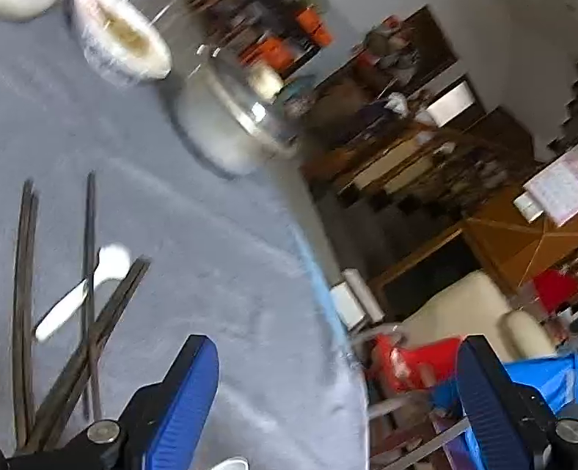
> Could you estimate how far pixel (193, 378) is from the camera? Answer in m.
Close to 0.099 m.
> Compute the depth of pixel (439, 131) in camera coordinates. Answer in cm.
It's 333.1 cm away.
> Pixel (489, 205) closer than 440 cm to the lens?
Yes
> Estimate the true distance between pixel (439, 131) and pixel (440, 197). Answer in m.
My estimate is 0.726 m.
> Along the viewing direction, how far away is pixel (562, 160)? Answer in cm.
Approximately 210.1 cm.
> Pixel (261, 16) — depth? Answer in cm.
The depth is 401.6 cm.
